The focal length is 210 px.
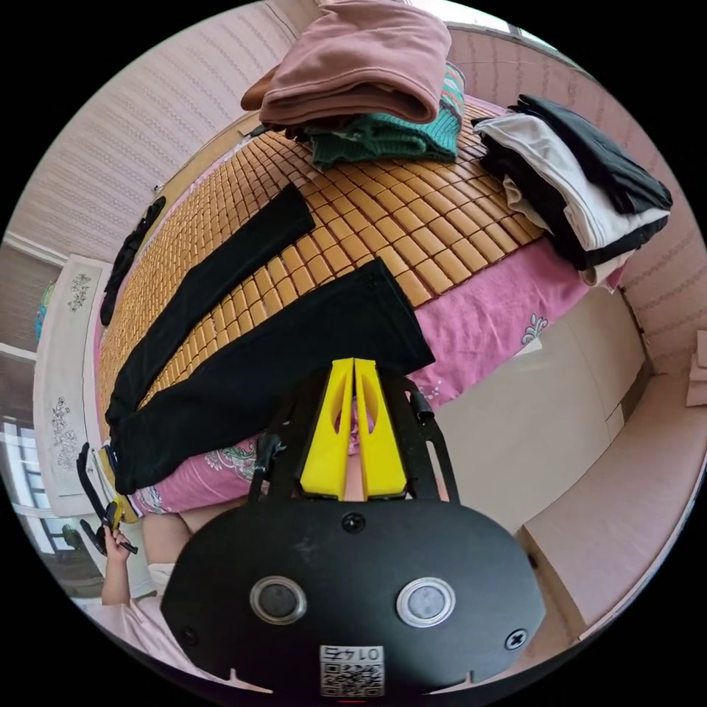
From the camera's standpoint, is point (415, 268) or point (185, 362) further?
point (185, 362)

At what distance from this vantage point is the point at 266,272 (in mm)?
230

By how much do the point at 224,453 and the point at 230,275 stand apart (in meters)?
0.238

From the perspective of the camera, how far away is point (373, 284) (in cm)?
18.1

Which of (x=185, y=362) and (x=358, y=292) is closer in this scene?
(x=358, y=292)

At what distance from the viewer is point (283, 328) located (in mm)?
202

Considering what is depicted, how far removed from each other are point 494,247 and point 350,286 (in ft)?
0.493

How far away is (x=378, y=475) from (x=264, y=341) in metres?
0.190

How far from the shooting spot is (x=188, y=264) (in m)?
0.309

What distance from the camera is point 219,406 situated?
215mm

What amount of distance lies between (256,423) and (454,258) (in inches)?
10.45

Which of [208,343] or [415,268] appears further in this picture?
[208,343]

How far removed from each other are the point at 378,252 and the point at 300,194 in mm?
164

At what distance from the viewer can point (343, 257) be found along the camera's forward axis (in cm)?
20.2

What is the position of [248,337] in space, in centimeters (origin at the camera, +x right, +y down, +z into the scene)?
(-12.0, -2.5, 21.5)

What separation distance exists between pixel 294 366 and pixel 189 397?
0.174 m

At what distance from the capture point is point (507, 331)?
160mm

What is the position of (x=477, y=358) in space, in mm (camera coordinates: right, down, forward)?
(113, -1, 170)

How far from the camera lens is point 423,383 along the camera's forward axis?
17.6 centimetres

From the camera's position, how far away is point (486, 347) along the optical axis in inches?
6.52

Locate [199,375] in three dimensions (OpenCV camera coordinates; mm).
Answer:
(-203, 21, 224)
